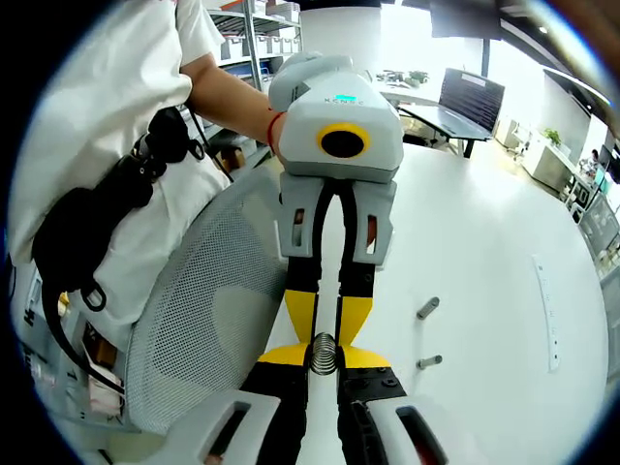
The image puts the surface at (191, 300) at a depth of 0.23 m.
The image puts the surface at (275, 266) at a depth of 0.36 m.
The image puts the surface at (180, 296) at a depth of 0.22 m.
